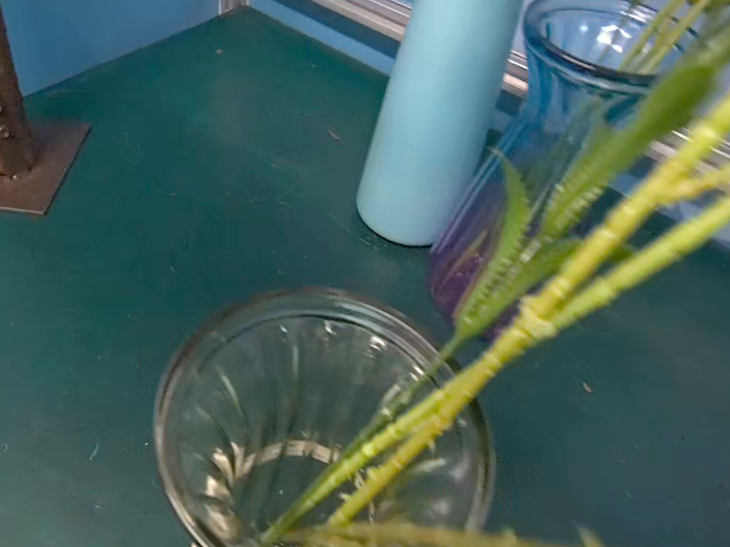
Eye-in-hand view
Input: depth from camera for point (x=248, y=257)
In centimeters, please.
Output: about 52.3 cm
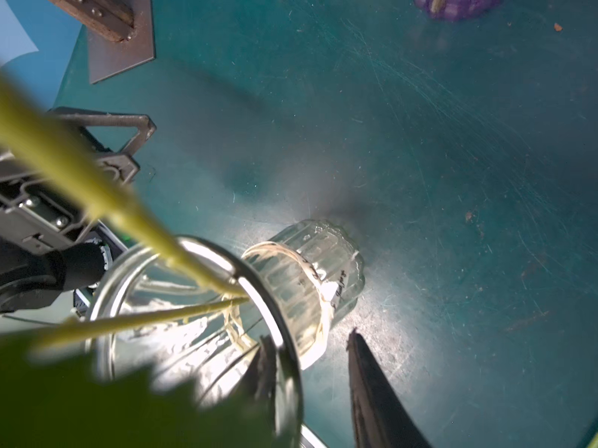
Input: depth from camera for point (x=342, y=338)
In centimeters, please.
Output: about 29.0 cm
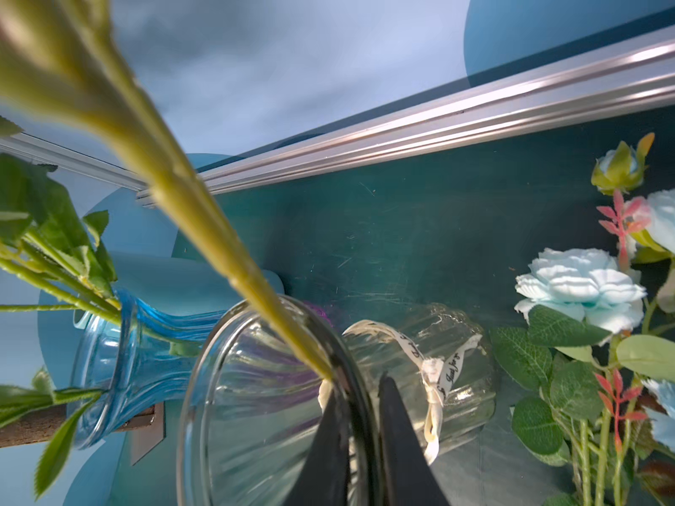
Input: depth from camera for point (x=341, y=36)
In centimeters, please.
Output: about 21.0 cm
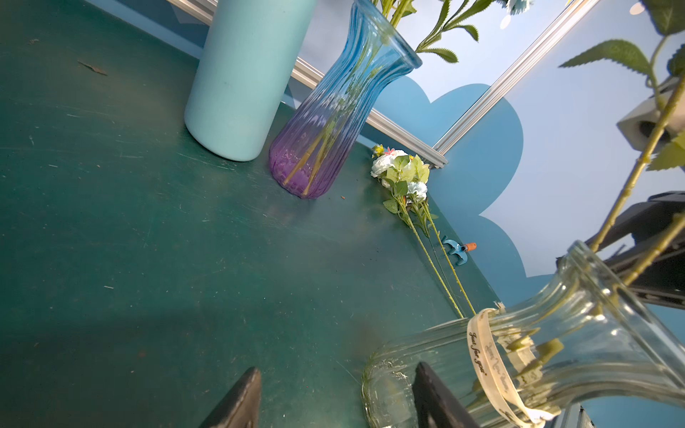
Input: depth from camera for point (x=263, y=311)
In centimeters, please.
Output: about 22.1 cm
